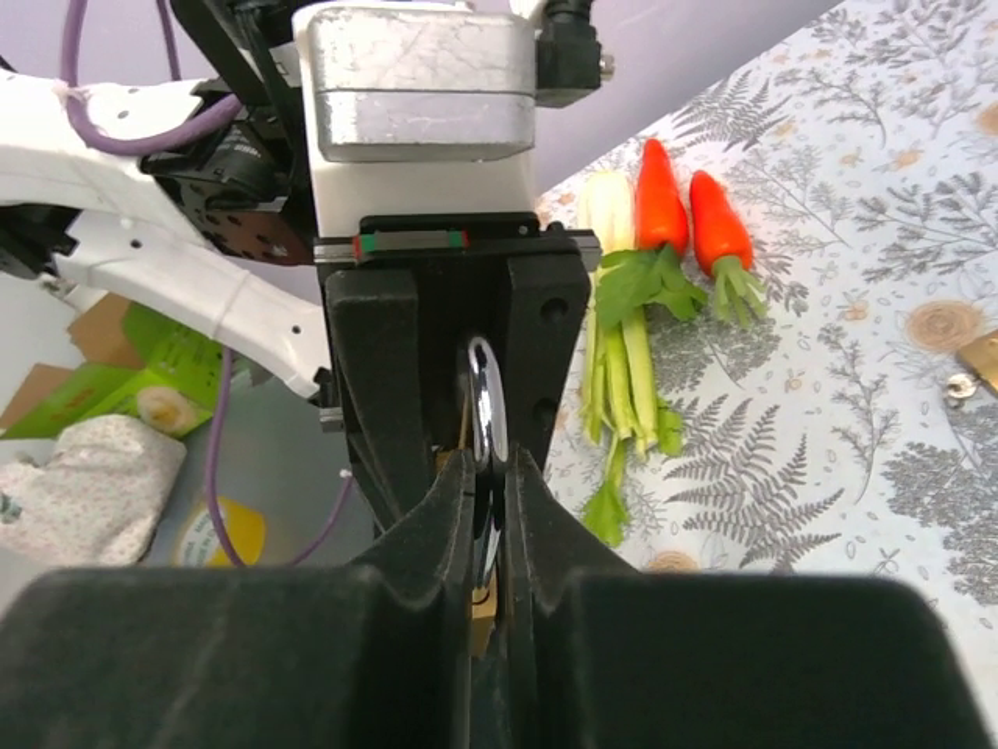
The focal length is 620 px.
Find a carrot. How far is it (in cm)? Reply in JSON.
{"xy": [660, 214], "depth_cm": 52.1}
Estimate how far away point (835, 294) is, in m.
0.437
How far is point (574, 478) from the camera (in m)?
0.480
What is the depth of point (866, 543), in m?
0.347
